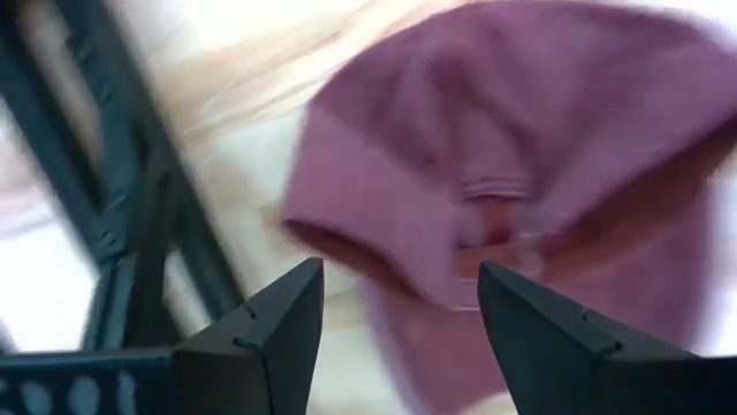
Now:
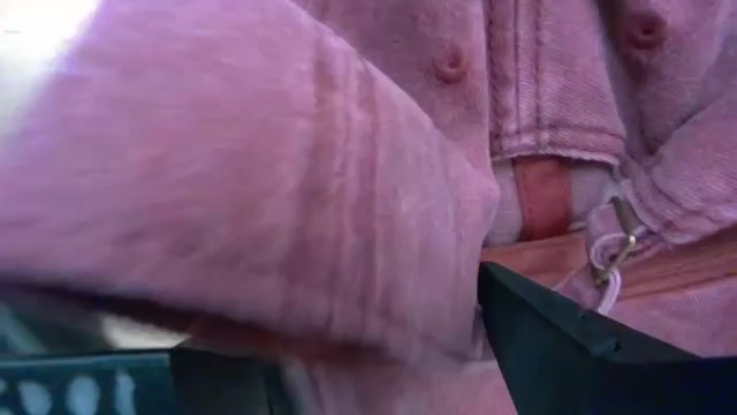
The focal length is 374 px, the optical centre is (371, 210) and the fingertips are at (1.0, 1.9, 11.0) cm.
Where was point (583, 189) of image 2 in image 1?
[511, 214]
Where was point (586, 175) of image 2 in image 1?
[512, 207]
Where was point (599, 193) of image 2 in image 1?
[520, 214]
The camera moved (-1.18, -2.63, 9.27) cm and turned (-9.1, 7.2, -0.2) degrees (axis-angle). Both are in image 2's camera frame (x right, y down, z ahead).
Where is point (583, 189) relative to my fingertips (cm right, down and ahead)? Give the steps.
In image 1: (511, 214)
Lens distortion: small
Without the rotation = (511, 214) rotated by (9.1, -7.2, 0.2) degrees = (461, 155)
Parallax in x = 461 - 583 = -122 px
Pixels from centre = 461 - 371 = 90 px
Depth = (focal length · move right - pixels from centre · move ahead) / parallax = (374 · (-1.18) - 90 · 9.27) / (-122) = (-441.32 - 834.3) / (-122) = -1275.62 / (-122) = 10.5 cm
Right of the camera = (x - centre x) · depth / focal length = (583 - 371) · 10.5 / 374 = 6.0 cm
Down from the camera = (y - centre y) · depth / focal length = (189 - 210) · 10.5 / 374 = -0.6 cm
From the fingertips = (right, down, depth) - fingertips = (6.0, -0.6, 10.5) - (1.0, 1.9, 11.0) = (5.0, -2.5, -0.5) cm
Would closing now pinch that exact spot? no
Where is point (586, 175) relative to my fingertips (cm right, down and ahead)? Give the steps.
In image 1: (512, 207)
Lens distortion: small
Without the rotation = (512, 207) rotated by (9.1, -7.2, 0.2) degrees = (462, 149)
Parallax in x = 462 - 586 = -124 px
Pixels from centre = 462 - 371 = 91 px
Depth = (focal length · move right - pixels from centre · move ahead) / parallax = (374 · (-1.18) - 91 · 9.27) / (-124) = (-441.32 - 843.57) / (-124) = -1284.89 / (-124) = 10.4 cm
Right of the camera = (x - centre x) · depth / focal length = (586 - 371) · 10.4 / 374 = 6.0 cm
Down from the camera = (y - centre y) · depth / focal length = (175 - 210) · 10.4 / 374 = -1.0 cm
From the fingertips = (right, down, depth) - fingertips = (6.0, -1.0, 10.4) - (1.0, 1.9, 11.0) = (5.0, -2.9, -0.6) cm
Would closing now pinch that exact spot? no
